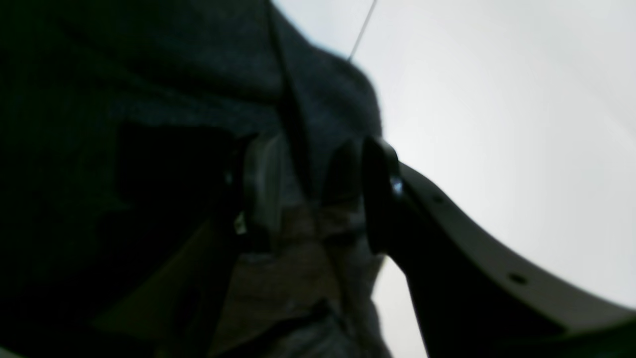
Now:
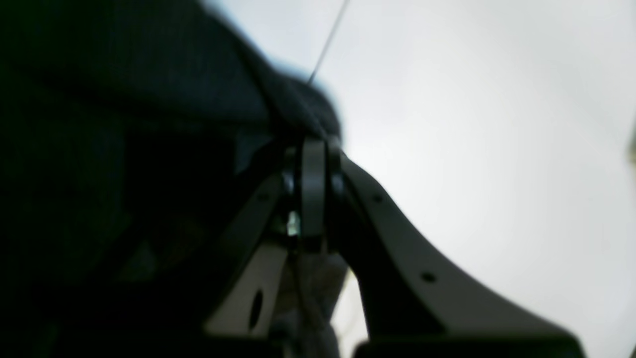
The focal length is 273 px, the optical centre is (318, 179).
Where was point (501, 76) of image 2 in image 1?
[533, 62]
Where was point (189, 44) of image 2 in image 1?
[241, 20]
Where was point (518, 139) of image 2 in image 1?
[547, 126]
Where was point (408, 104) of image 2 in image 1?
[444, 87]
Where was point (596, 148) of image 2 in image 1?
[620, 137]
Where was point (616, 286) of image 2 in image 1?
[631, 277]
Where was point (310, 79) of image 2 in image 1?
[352, 60]
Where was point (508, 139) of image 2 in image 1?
[537, 126]
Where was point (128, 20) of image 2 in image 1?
out of view
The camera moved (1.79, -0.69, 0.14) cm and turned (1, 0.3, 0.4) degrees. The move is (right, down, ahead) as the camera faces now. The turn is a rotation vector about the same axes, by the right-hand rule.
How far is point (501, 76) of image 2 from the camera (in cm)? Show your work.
Match in image 1: (533, 62)
Lens distortion: small
With the camera's turn undone = (533, 62) rotated by (-1, -0.3, -0.4) degrees = (528, 67)
Shift in x = 528 − 501 = 27 px
Pixels from centre = 528 − 318 = 210 px
Depth = (focal length × move right − pixels from centre × move ahead) / shift = (273 × 1.79 − 210 × 0.14) / 27 = (488.67 − 29.4) / 27 = 459.27 / 27 = 17.0 cm
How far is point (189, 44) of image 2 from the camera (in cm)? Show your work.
Match in image 1: (241, 20)
Lens distortion: small
With the camera's turn undone = (241, 20) rotated by (-1, -0.3, -0.4) degrees = (239, 27)
Shift in x = 239 − 189 = 50 px
Pixels from centre = 239 − 318 = -79 px
Depth = (focal length × move right − pixels from centre × move ahead) / shift = (273 × 1.79 − (-79) × 0.14) / 50 = (488.67 − (-11.06)) / 50 = 499.73 / 50 = 10.0 cm
